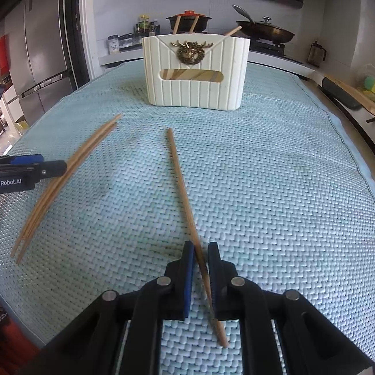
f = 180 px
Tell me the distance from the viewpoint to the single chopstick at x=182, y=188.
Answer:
about 16.4 centimetres
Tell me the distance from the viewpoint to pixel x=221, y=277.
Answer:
about 7.8 centimetres
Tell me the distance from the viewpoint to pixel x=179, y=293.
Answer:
about 6.9 centimetres
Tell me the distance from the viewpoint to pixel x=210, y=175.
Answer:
about 17.4 centimetres
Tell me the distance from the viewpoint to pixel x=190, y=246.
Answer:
about 11.0 centimetres
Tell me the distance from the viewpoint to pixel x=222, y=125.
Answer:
about 23.1 centimetres
